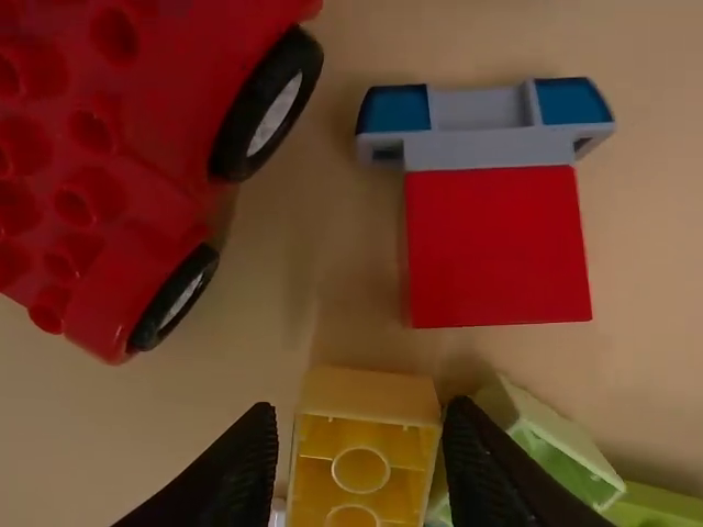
(1) Straight-line distance, gripper fingertips to the light green block at pixel (x=555, y=445)? Give it in millimetres. Just the number.
Solution: 41
(2) does the red block at pixel (x=500, y=247) fall within 100 millimetres of gripper tips
Return a boolean.
Solution: True
(3) in the cam frame, jaws up or down toward the yellow block at pixel (x=363, y=471)
Solution: down
